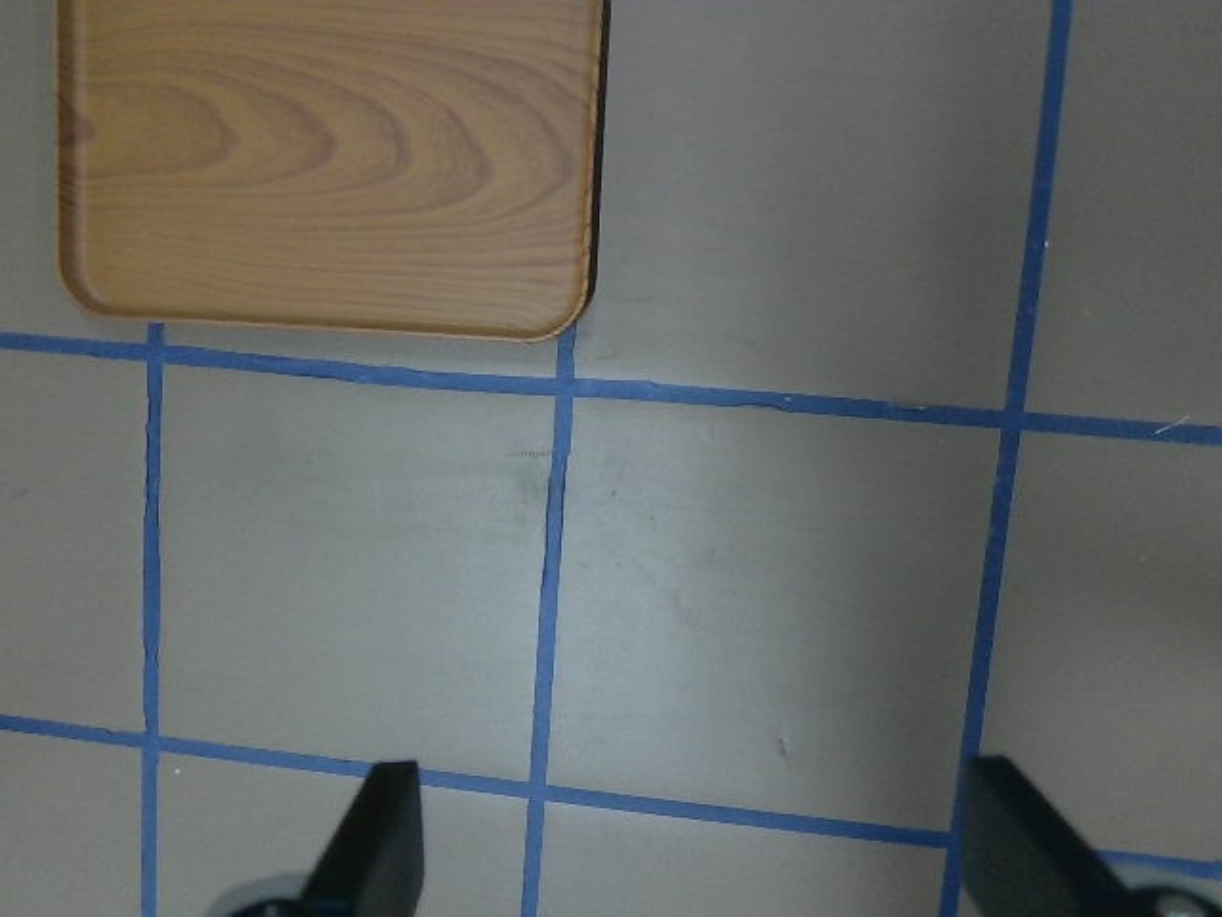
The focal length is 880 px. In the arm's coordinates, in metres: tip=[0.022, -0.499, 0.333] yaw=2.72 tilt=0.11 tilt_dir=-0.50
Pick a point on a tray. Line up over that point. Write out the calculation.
Tray: pixel (327, 155)
Going straight down, the gripper lands at: (705, 506)
Gap right in the image ≈ -0.207 m
Gap up in the image ≈ 0.195 m
Image right, in the arm's axes = (cos(yaw), sin(yaw)) = (cos(2.72), sin(2.72)) = (-0.912, 0.409)
Image up, in the arm's axes = (-sin(yaw), cos(yaw)) = (-0.409, -0.912)
Move = gap right × image right + gap up × image up = -0.207 × (-0.912, 0.409) + 0.195 × (-0.409, -0.912) = (0.109, -0.263) m
New position = tip + move = (0.022, -0.499) + (0.109, -0.263) = (0.131, -0.762) m
Distance to move = √(0.109² + (-0.263)²) = 0.285 m
Lined up to begin with (within 0.02 m)? 0.285 ≥ 0.02, so no
